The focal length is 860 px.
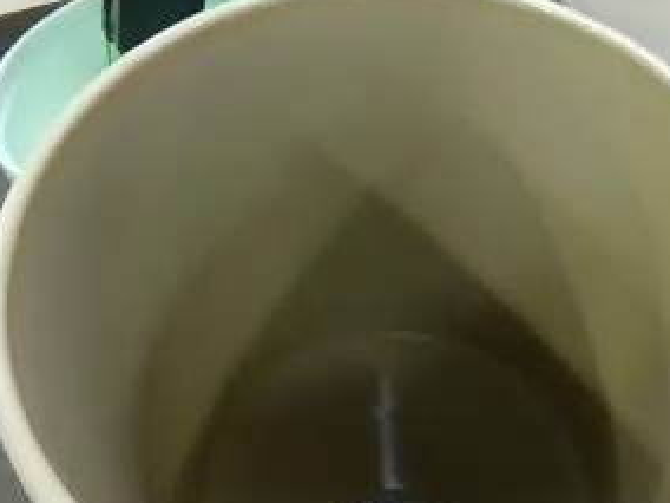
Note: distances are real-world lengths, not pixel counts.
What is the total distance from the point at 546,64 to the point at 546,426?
8.0cm

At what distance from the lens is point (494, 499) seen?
0.18 m

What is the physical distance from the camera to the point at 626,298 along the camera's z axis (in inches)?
5.25

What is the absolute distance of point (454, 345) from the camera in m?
0.17

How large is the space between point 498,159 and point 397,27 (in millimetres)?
29

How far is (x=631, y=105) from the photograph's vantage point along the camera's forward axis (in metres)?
0.12

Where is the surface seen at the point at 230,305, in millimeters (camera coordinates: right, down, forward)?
(-19, 10, 155)

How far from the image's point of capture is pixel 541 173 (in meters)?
0.14

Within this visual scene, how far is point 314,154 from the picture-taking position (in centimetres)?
14.3

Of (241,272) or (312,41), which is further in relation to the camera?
(241,272)

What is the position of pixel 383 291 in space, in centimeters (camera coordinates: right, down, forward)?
(0.9, 0.8, 16.9)

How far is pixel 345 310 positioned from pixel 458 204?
0.04 meters

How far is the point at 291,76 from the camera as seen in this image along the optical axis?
5.18 inches

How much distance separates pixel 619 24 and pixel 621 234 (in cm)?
28.4

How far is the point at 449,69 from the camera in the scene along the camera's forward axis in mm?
131

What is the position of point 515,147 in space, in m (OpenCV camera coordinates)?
(0.029, -0.017, 0.137)

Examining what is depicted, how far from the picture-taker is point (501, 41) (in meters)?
0.12

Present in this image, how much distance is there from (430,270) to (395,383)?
0.103 feet
